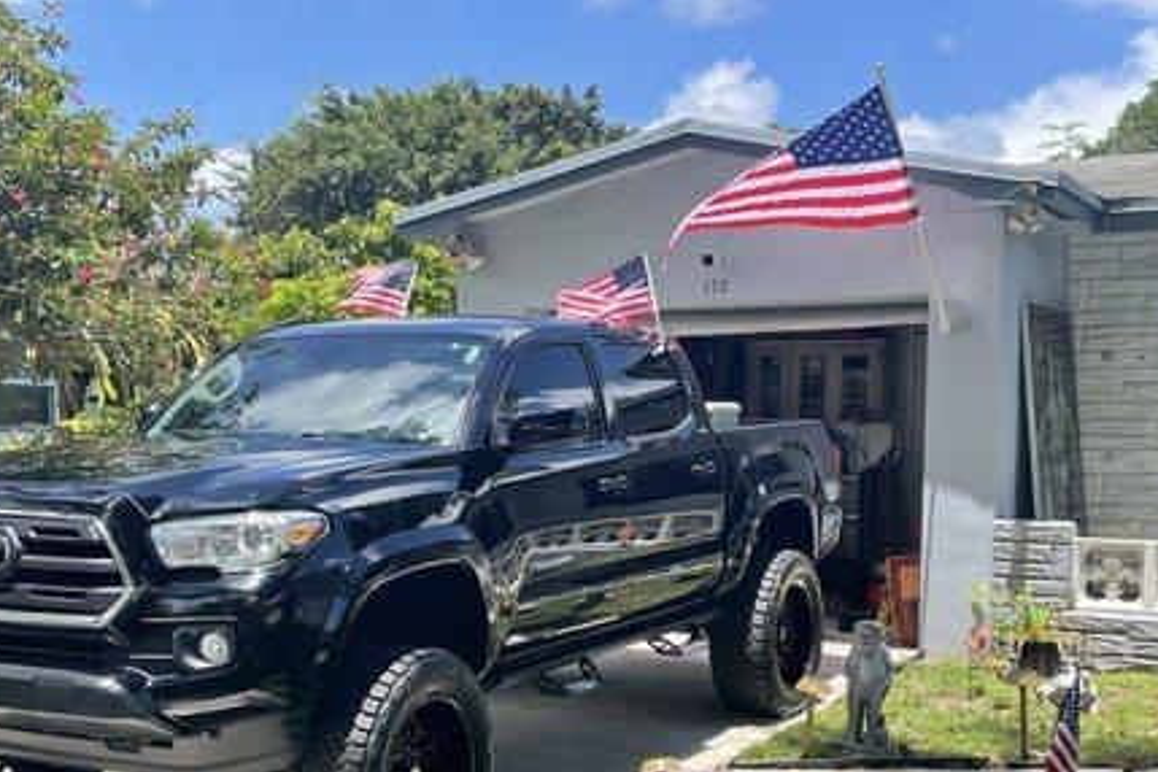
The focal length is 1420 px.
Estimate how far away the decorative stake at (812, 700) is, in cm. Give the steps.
Edge pixels: (803, 677), (811, 741)
Physical size ≈ 31.2 cm
Size in the image = √((811 − 803)² + (741 − 677)²) = 64 px
Distance = focal length × physical size / size in the image = 1420 × 31.2 / 64 = 692.2 cm
